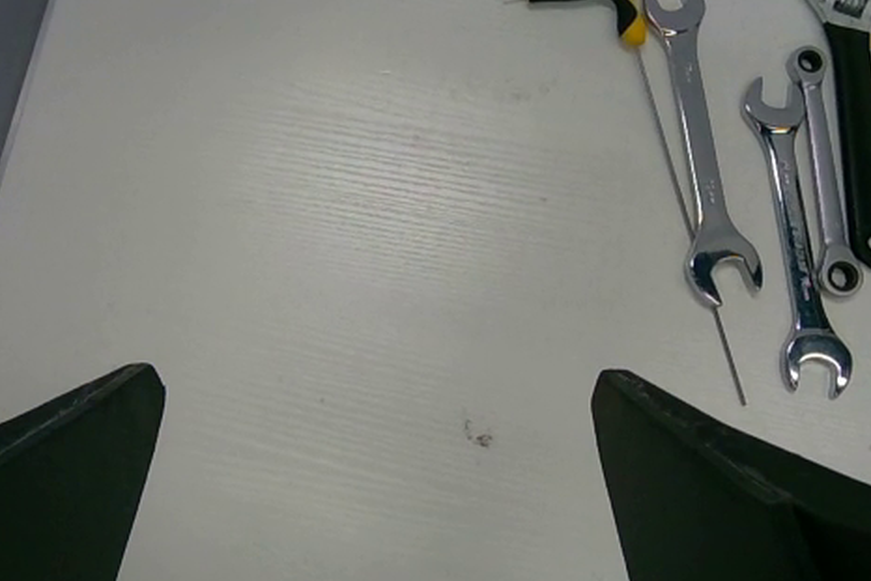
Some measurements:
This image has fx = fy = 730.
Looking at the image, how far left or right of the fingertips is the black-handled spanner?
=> 9.7in to the right
